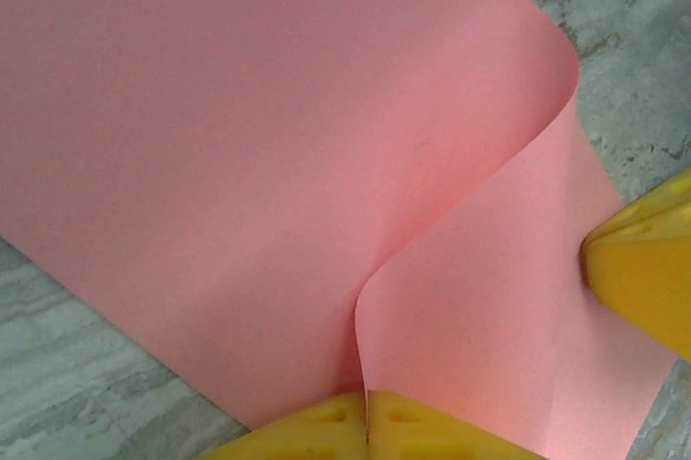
to reach the pink-red paper located at (290, 156) the gripper should move how much each direction in its frame
In millimetres, please. No need to be exact. Number only. Count right and down and forward as positive.
[-13, -48, 13]

